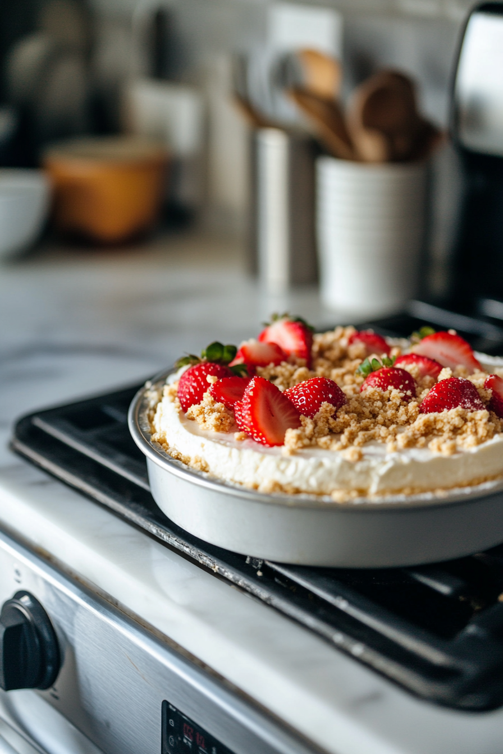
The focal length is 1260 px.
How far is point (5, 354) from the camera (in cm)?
110.5
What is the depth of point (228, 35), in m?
1.430
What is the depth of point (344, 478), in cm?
75.4
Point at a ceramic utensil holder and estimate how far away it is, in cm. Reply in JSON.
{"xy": [369, 234], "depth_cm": 119.0}
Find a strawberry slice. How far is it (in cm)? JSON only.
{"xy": [448, 350], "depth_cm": 86.7}
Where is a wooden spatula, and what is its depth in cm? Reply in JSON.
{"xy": [384, 118], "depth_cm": 116.4}
